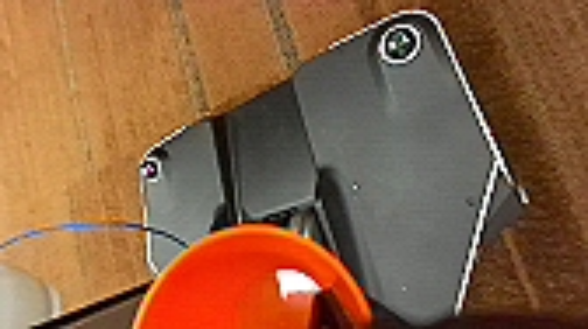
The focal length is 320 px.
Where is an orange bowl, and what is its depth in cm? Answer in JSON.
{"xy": [243, 281], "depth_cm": 16.6}
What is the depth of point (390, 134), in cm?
43.9
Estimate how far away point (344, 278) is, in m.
0.128
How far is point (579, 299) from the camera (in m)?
0.573
